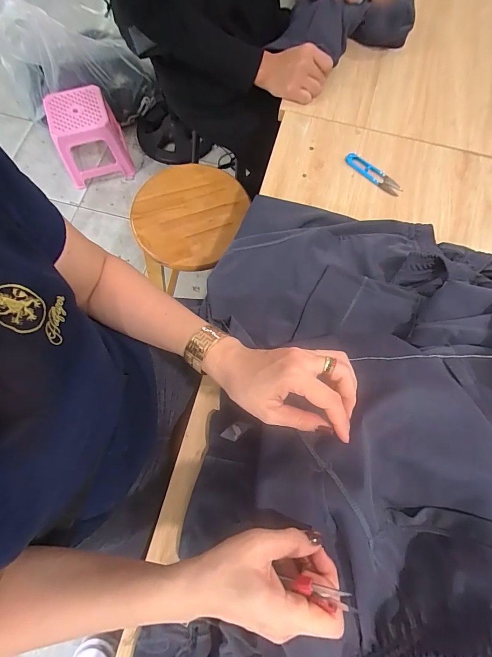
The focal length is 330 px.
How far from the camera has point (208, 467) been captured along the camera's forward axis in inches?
17.58

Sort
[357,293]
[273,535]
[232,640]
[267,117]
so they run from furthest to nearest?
[267,117] → [357,293] → [232,640] → [273,535]

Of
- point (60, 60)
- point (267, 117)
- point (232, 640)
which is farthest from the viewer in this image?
point (60, 60)

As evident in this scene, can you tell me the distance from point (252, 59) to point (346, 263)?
1.541 feet

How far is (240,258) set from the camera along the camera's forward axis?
54.8 cm

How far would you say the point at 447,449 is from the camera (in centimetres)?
29.4

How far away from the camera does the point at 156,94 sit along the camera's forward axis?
1.51 meters

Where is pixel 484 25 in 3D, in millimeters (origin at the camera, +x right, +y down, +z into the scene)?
(538, -684, 752)

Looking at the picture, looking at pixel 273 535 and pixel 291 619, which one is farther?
pixel 273 535

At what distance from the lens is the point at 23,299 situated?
23.4 centimetres

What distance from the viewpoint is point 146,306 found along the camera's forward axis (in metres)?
0.36

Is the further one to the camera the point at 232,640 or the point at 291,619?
the point at 232,640

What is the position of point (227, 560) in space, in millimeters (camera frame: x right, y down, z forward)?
(-14, 182, 260)

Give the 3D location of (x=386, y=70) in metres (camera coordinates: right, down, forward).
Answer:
(0.287, -0.527, 0.682)

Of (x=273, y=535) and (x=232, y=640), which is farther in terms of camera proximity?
(x=232, y=640)

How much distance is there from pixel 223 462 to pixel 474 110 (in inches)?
32.43

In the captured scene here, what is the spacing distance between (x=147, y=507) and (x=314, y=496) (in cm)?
27.7

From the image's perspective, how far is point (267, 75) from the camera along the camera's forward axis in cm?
67.2

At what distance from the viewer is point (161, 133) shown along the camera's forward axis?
1500 millimetres

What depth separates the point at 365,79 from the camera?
0.69 meters

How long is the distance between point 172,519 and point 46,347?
319mm

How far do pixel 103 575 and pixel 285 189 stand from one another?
23.55 inches

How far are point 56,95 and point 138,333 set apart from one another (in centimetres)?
139.9
